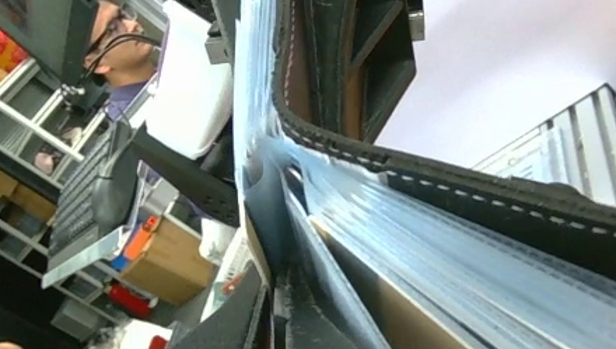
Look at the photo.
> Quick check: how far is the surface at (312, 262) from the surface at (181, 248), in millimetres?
4161 millimetres
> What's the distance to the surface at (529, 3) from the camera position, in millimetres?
650 millimetres
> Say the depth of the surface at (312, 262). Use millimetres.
113 millimetres
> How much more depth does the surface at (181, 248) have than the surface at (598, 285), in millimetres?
4064 millimetres
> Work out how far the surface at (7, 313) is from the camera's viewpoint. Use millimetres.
4102 millimetres
